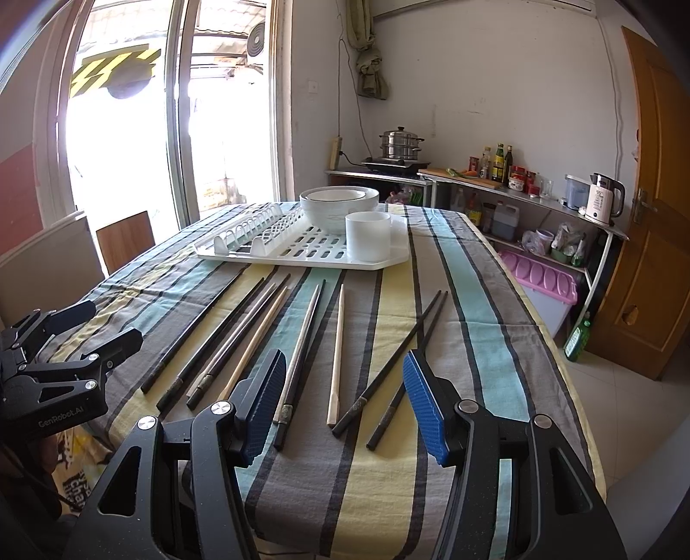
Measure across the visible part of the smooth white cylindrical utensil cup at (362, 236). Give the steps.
Actual size: about 6.5 cm
Opposite edges: (346, 236), (390, 236)
Size in the image = 390 - 346 = 44 px
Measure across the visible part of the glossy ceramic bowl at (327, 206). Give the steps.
Actual size: about 13.2 cm
Opposite edges: (304, 212), (376, 207)
Size in the image = sqrt((376 - 304)^2 + (212 - 207)^2) = 72 px
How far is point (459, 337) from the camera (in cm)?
26.1
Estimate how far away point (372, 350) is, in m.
0.25
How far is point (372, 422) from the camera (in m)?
0.18
